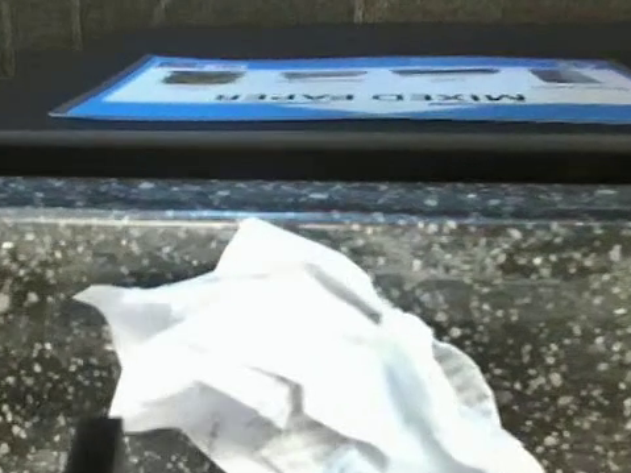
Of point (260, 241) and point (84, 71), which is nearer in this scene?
point (260, 241)

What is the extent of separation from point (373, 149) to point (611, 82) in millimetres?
188

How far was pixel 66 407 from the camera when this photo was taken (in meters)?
0.245

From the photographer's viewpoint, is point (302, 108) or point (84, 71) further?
point (84, 71)

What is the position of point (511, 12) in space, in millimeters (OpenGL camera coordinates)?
(200, 230, -1059)

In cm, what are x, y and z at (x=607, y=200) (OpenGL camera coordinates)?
(7.0, 0.8, -24.6)

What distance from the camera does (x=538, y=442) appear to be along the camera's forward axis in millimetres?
244

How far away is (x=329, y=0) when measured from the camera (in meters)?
1.057

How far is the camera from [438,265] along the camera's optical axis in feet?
0.762

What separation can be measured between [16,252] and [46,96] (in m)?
0.256

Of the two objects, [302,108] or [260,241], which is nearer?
[260,241]

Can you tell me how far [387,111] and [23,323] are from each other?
236 mm

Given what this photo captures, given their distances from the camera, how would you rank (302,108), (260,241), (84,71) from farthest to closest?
(84,71), (302,108), (260,241)

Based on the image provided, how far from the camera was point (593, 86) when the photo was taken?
1.703 feet

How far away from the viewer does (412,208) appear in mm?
236

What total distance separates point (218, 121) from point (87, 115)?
6.0 centimetres

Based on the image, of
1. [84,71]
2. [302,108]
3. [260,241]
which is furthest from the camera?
[84,71]

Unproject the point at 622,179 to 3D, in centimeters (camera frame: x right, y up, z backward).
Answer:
(12.1, 2.2, -40.8)

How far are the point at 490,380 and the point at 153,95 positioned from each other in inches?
11.47

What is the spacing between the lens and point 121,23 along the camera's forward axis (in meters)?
1.066

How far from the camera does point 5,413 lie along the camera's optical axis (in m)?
0.246

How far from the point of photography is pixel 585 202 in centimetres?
24.4

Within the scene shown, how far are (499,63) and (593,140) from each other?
8.24 inches
